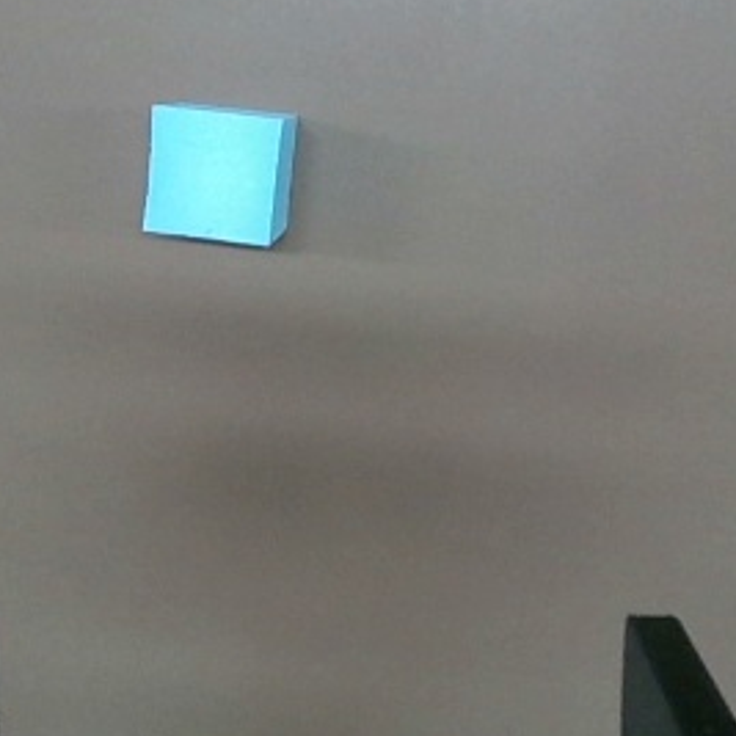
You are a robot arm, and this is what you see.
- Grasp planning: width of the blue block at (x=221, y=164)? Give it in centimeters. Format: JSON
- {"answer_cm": 6.8}
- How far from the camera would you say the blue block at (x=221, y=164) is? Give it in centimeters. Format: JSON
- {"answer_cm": 51.7}
